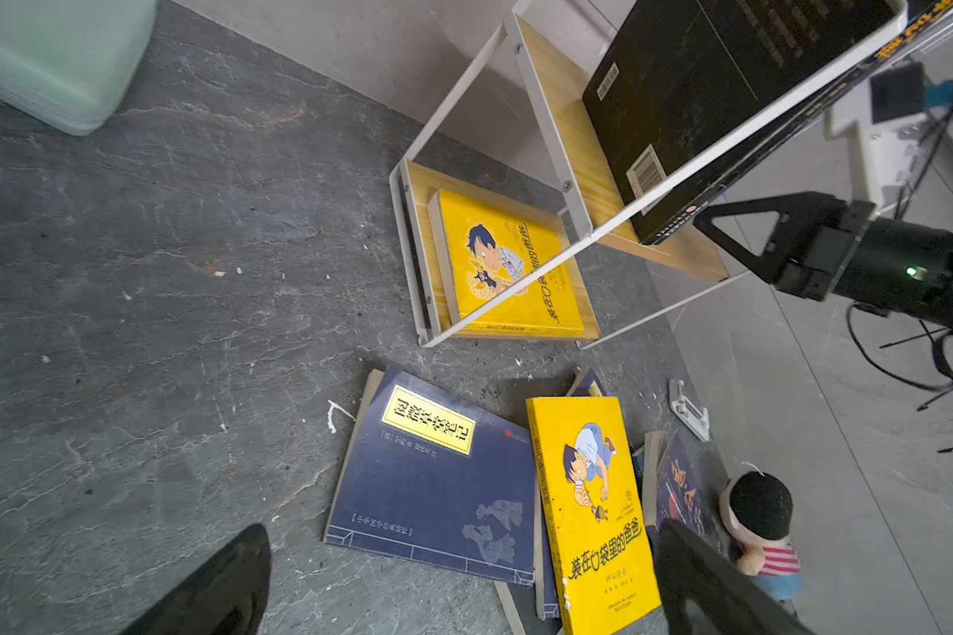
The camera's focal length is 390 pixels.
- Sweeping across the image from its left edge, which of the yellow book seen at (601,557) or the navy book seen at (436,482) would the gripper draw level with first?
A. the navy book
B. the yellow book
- A
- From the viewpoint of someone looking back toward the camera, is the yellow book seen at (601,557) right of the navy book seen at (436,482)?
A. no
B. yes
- A
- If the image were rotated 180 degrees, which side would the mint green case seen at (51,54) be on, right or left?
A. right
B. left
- A
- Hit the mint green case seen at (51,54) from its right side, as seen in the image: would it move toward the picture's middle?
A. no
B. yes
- A
